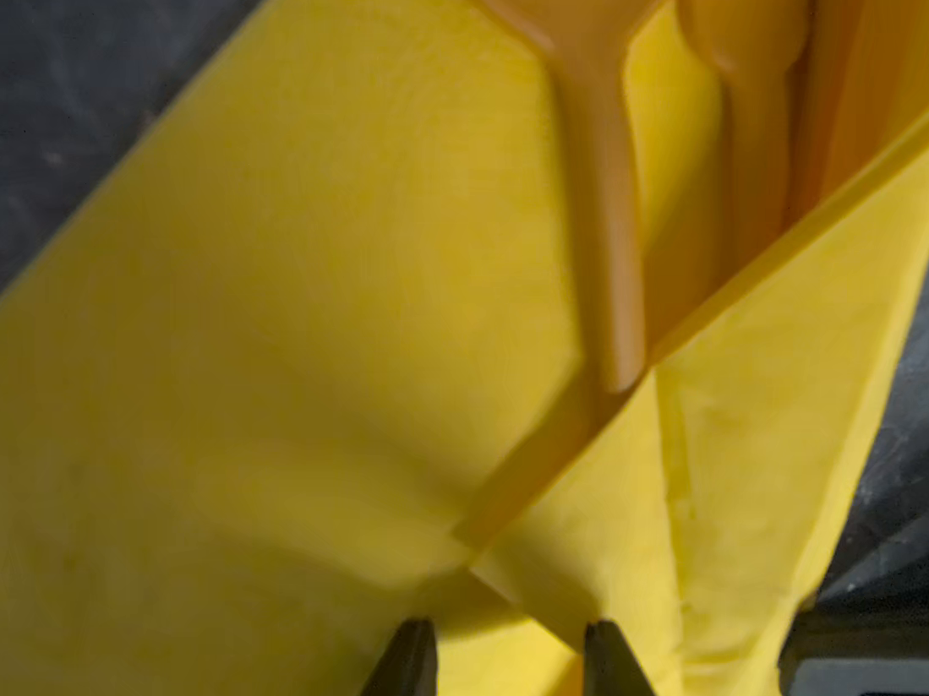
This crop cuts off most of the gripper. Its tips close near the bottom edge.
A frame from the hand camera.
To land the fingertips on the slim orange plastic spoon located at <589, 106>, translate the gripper 1.2 cm to the right, 7.9 cm up and 1.9 cm forward.
